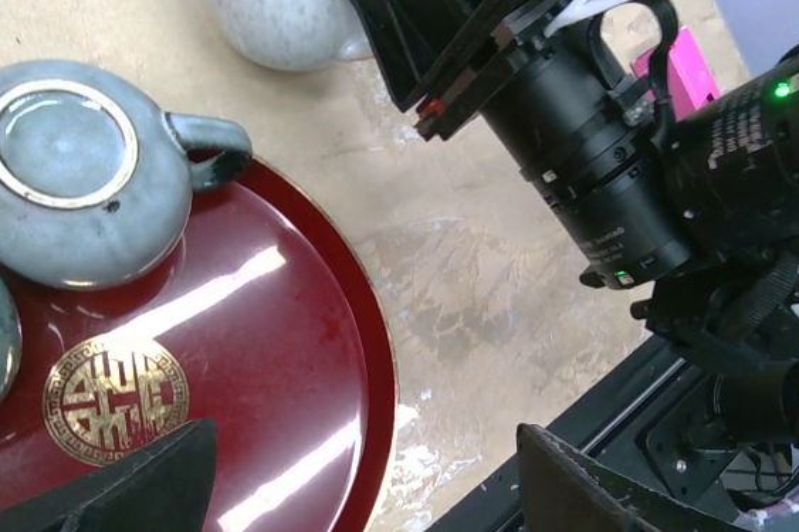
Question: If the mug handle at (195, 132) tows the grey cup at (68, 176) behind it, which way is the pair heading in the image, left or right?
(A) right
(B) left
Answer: (A)

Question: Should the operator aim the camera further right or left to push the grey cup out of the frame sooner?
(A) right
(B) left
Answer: (A)

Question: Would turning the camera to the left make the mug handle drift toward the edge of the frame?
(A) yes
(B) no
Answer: (B)

